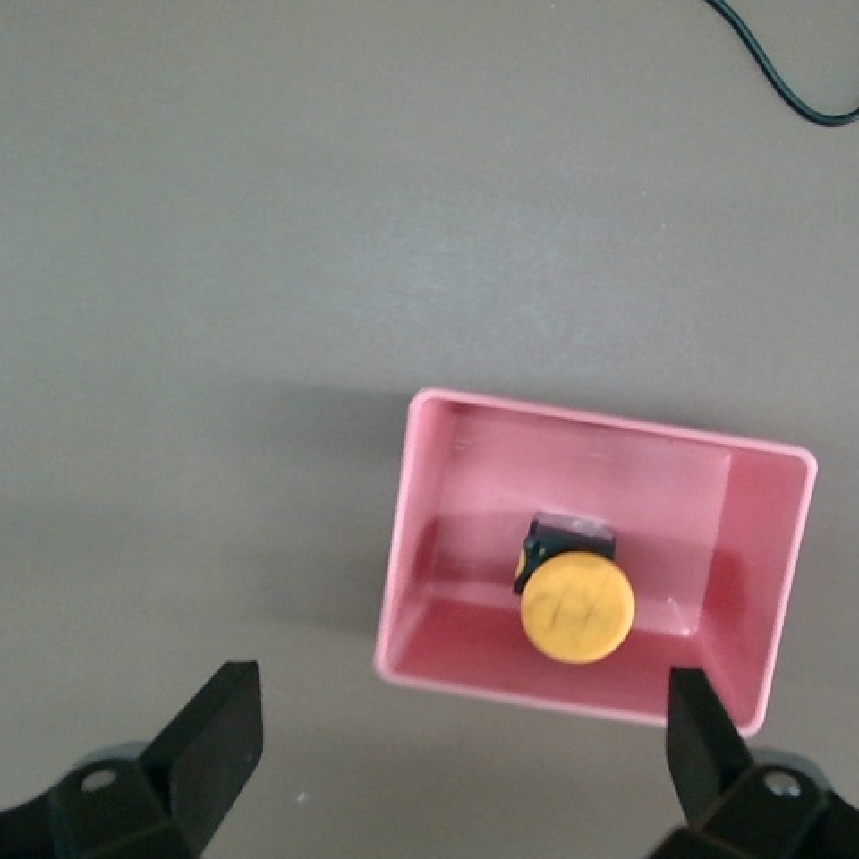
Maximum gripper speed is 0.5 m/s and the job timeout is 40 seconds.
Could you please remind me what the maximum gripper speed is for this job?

The maximum gripper speed is 0.5 m/s.

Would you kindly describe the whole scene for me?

A pink rectangular container sits on a plain grey surface, with a round yellow object and a dark object inside it. Two black gripper fingers reach in from the bottom corners, and a dark cable curves through the top right corner.

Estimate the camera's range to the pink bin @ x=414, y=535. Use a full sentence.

The distance between the lens and the pink bin @ x=414, y=535 is 0.265 m.

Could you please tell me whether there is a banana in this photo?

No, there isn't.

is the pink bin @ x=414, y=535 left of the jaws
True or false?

true

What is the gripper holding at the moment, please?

Nothing; its jaws are open.

